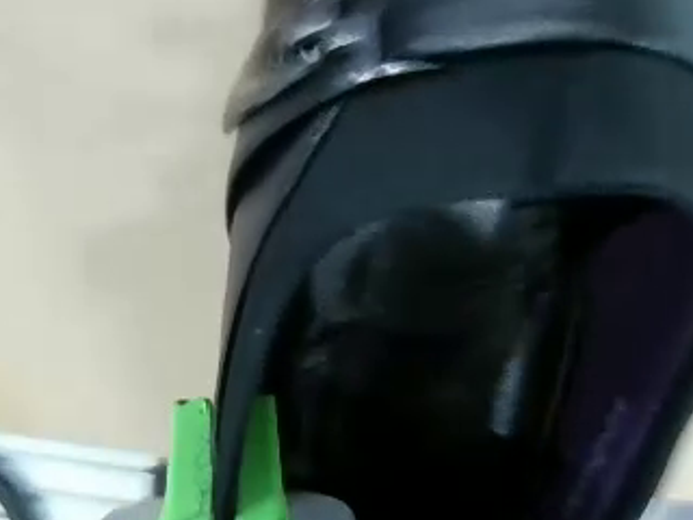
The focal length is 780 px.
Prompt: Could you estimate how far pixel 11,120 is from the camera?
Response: 33.6 centimetres

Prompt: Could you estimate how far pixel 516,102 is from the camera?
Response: 8.7 centimetres

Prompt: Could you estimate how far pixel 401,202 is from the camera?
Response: 9.4 centimetres

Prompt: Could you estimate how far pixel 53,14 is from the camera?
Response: 32.7 centimetres

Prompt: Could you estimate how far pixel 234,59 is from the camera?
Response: 34.2 centimetres

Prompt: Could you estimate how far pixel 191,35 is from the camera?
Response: 33.8 centimetres

